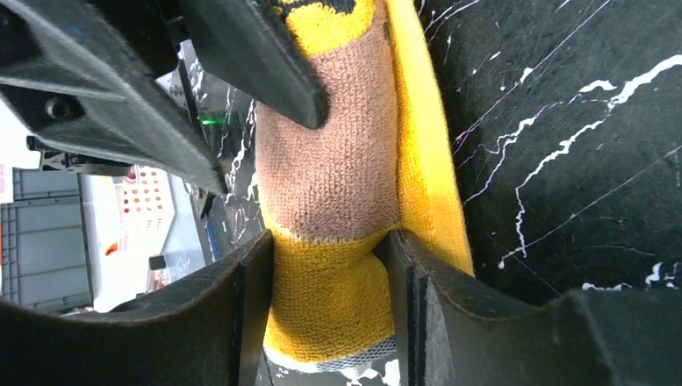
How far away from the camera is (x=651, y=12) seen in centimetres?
8.1

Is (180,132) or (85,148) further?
(85,148)

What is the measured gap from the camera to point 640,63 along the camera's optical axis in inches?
3.31

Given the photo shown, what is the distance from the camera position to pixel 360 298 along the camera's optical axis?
0.446 feet

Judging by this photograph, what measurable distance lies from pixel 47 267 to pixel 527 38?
2641 millimetres

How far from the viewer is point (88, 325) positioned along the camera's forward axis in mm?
42

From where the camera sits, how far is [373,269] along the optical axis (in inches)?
5.48

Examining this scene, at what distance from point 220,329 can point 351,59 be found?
8.8cm

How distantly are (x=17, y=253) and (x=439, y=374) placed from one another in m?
2.694

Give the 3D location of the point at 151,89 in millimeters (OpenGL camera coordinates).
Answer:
(-48, 26, -97)

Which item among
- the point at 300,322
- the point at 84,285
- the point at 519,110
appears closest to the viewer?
the point at 519,110

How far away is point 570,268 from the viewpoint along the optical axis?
0.102m

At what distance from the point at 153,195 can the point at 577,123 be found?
0.642m

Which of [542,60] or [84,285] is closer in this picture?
[542,60]

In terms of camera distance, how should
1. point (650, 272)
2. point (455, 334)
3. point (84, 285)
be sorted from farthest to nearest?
point (84, 285)
point (650, 272)
point (455, 334)

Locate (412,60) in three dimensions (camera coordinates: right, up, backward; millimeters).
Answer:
(24, 44, -126)

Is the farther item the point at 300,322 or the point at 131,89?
the point at 300,322

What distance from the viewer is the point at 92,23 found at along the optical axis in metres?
0.095

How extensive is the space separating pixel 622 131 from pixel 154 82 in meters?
0.117

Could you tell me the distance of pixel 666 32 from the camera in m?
0.080

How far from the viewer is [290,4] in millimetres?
123

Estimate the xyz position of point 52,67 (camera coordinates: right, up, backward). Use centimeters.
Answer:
(-8.9, 3.9, -11.9)

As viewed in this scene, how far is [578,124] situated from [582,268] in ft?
0.126
